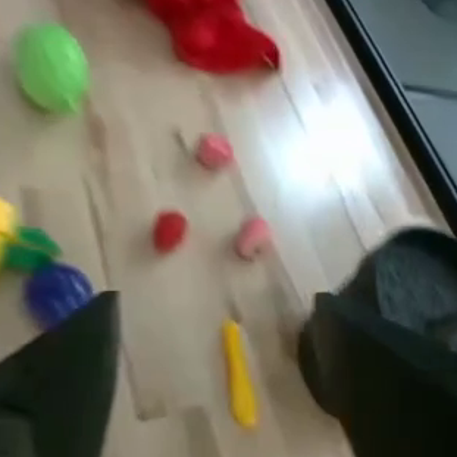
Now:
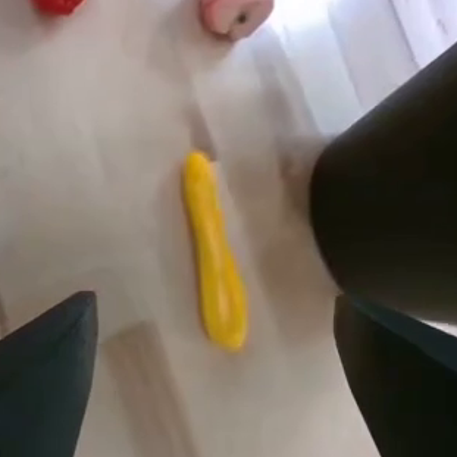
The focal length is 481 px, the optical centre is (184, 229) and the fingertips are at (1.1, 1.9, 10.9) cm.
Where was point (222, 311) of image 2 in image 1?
[241, 404]
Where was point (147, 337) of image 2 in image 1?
[201, 414]
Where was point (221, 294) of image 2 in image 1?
[241, 394]
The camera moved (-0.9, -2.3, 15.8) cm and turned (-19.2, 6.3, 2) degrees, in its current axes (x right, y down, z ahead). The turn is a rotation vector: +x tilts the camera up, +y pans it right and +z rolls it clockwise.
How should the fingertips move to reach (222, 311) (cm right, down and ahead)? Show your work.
In image 1: (241, 404)
Lens distortion: small
Corrected for the turn = (241, 404) rotated by (19.2, -6.3, -2) degrees = (189, 234)
Shift in y = 234 - 311 = -77 px
Pixels from centre = 234 - 229 = 5 px
Depth = (focal length × move down - pixels from centre × move ahead) / shift = (481 × (-2.3) - 5 × 15.8) / (-77) = (-1106.3 - 79) / (-77) = -1185.3 / (-77) = 15.4 cm
Right of the camera = (x - centre x) × depth / focal length = (222 - 184) × 15.4 / 481 = 1.2 cm
Down from the camera = (y - centre y) × depth / focal length = (311 - 229) × 15.4 / 481 = 2.6 cm
From the fingertips = (right, down, depth) - fingertips = (1.2, 2.6, 15.4) - (1.1, 1.9, 10.9) = (0.1, 0.7, 4.5) cm
Between the fingers? no
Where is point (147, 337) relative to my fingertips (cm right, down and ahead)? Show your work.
In image 1: (201, 414)
Lens distortion: small
Corrected for the turn = (201, 414) rotated by (19.2, -6.3, -2) degrees = (152, 245)
Shift in y = 245 - 337 = -92 px
Pixels from centre = 245 - 229 = 16 px
Depth = (focal length × move down - pixels from centre × move ahead) / shift = (481 × (-2.3) - 16 × 15.8) / (-92) = (-1106.3 - 252.8) / (-92) = -1359.1 / (-92) = 14.8 cm
Right of the camera = (x - centre x) × depth / focal length = (147 - 184) × 14.8 / 481 = -1.1 cm
Down from the camera = (y - centre y) × depth / focal length = (337 - 229) × 14.8 / 481 = 3.3 cm
From the fingertips = (right, down, depth) - fingertips = (-1.1, 3.3, 14.8) - (1.1, 1.9, 10.9) = (-2.2, 1.4, 3.9) cm
Between the fingers? no
